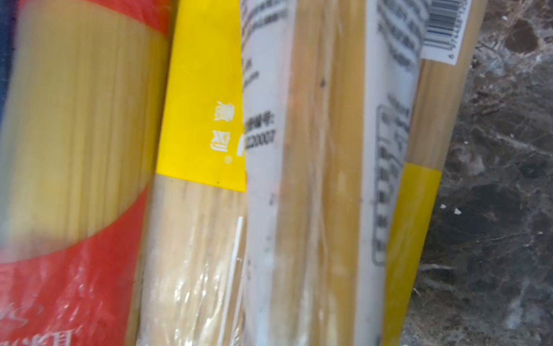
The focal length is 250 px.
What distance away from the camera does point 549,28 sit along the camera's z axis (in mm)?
124

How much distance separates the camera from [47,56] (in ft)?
0.434

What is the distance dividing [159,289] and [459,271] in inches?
6.43

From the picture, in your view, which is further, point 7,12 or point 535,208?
point 7,12

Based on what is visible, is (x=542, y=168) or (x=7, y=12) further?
(x=7, y=12)

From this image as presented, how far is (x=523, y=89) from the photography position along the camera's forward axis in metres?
0.126

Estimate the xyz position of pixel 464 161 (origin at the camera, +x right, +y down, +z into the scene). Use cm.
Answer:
(10.7, -0.6, 13.4)

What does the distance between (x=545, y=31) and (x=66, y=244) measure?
0.851 ft

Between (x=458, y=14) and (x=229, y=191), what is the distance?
132mm

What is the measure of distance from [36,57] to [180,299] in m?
0.126

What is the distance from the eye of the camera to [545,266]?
120mm

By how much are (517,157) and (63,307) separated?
23.7 centimetres

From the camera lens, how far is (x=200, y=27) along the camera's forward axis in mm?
133

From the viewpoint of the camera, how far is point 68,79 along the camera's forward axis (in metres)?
0.131

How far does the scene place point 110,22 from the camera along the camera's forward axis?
0.130 metres

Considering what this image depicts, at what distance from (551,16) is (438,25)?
7.3 cm

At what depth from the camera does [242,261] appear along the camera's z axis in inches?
4.79

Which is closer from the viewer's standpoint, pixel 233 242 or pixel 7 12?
pixel 233 242

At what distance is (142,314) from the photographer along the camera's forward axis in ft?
0.457

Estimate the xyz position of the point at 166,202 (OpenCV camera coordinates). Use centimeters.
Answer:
(-5.5, 1.5, 13.6)

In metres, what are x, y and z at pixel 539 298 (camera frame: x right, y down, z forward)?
(0.144, 0.063, 0.120)
